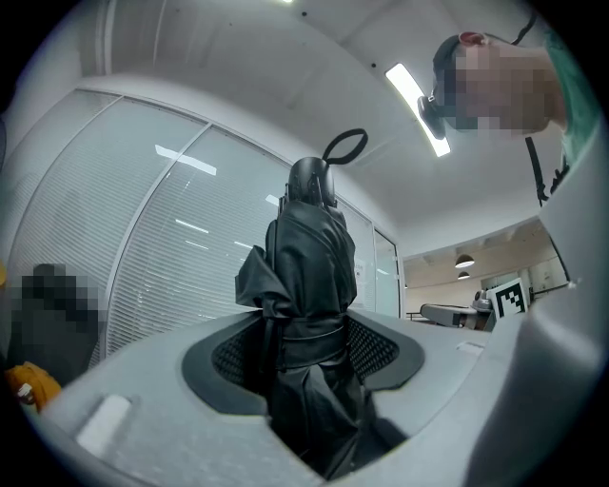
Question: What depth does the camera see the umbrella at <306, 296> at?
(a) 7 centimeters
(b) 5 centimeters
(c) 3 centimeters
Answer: (a)

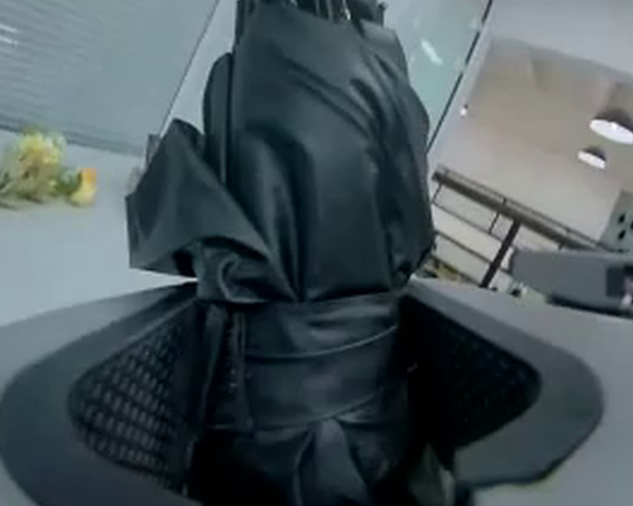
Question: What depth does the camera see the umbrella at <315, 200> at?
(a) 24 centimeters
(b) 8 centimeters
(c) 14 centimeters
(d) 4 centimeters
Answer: (b)

